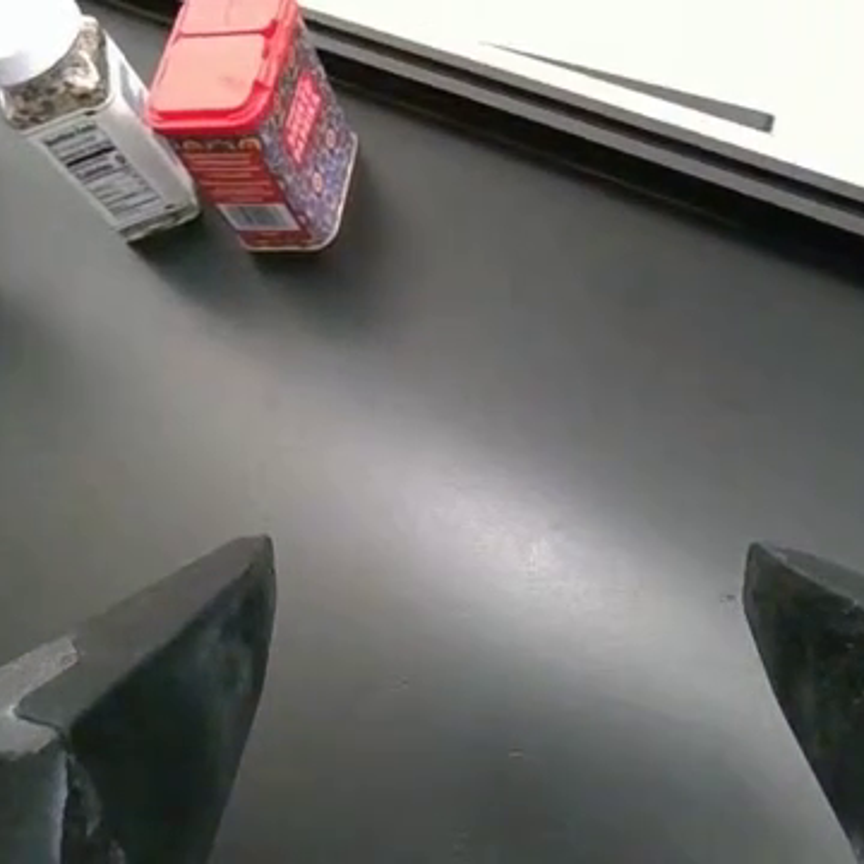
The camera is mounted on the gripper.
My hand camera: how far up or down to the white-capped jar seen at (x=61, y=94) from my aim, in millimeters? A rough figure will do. 75 up
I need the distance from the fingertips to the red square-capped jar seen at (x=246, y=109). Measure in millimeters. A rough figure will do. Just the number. 228
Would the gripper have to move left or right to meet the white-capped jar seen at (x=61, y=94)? left
